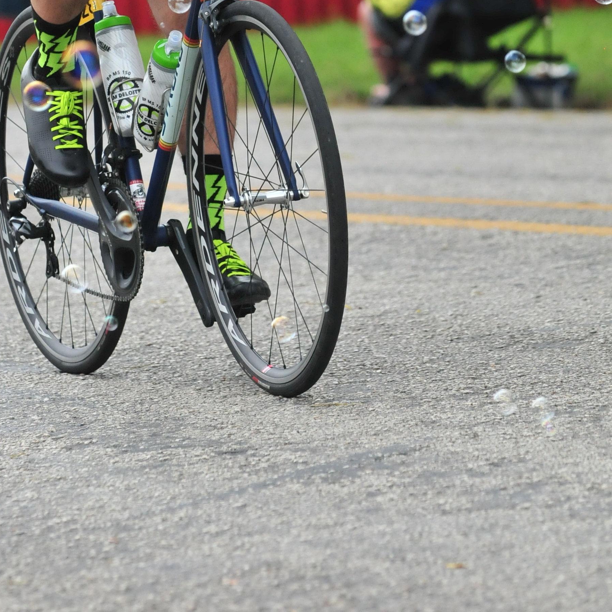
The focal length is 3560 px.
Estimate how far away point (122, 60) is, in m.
8.547
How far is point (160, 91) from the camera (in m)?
8.219
